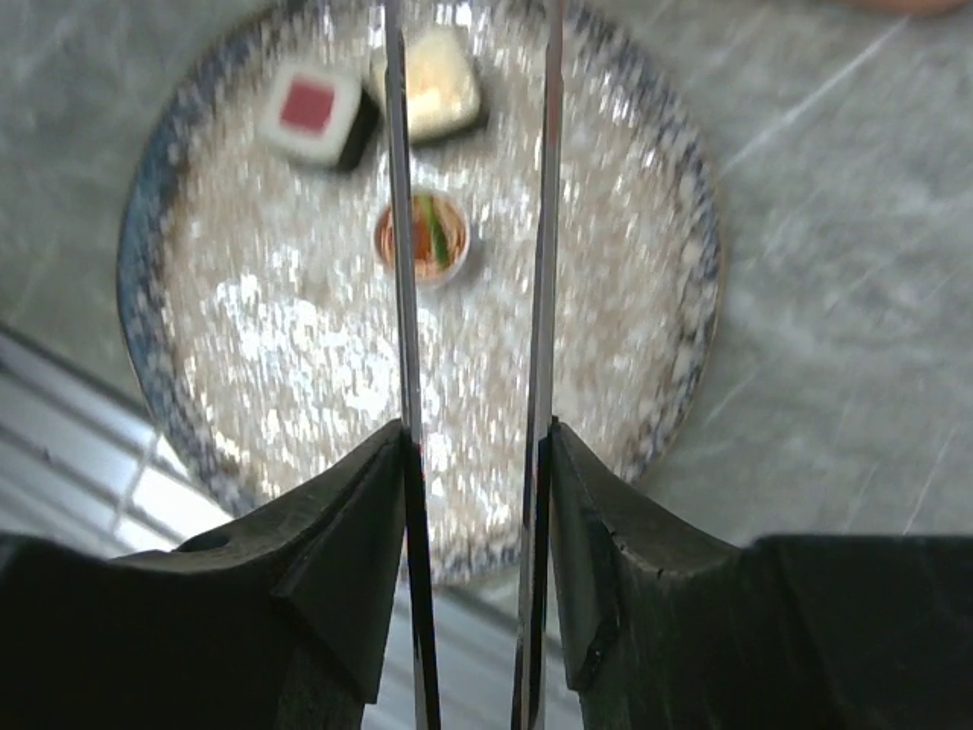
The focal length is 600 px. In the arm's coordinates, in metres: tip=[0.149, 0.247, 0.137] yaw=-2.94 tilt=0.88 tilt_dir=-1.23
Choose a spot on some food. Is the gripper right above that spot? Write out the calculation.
Food: at (320, 117)
Going straight down, the gripper lands at: (531, 401)
Gap right in the image ≈ -0.088 m
Gap up in the image ≈ 0.120 m
Image right, in the arm's axes = (cos(yaw), sin(yaw)) = (cos(-2.94), sin(-2.94)) = (-0.980, -0.200)
Image up, in the arm's axes = (-sin(yaw), cos(yaw)) = (0.200, -0.980)
Move = gap right × image right + gap up × image up = -0.088 × (-0.980, -0.200) + 0.120 × (0.200, -0.980) = (0.110, -0.100) m
New position = tip + move = (0.149, 0.247) + (0.110, -0.100) = (0.259, 0.147) m
Length of the move = √(0.110² + (-0.100)²) = 0.149 m
Lined up (within 0.02 m)? 0.149 ≥ 0.02, so no
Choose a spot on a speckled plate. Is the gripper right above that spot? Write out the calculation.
Speckled plate: at (259, 297)
Going straight down, the gripper lands at: (531, 401)
Gap right in the image ≈ -0.130 m
Gap up in the image ≈ 0.047 m
Image right, in the arm's axes = (cos(yaw), sin(yaw)) = (cos(-2.94), sin(-2.94)) = (-0.980, -0.200)
Image up, in the arm's axes = (-sin(yaw), cos(yaw)) = (0.200, -0.980)
Move = gap right × image right + gap up × image up = -0.130 × (-0.980, -0.200) + 0.047 × (0.200, -0.980) = (0.137, -0.020) m
New position = tip + move = (0.149, 0.247) + (0.137, -0.020) = (0.286, 0.227) m
Length of the move = √(0.137² + (-0.020)²) = 0.138 m
Lined up (within 0.02 m)? 0.138 ≥ 0.02, so no
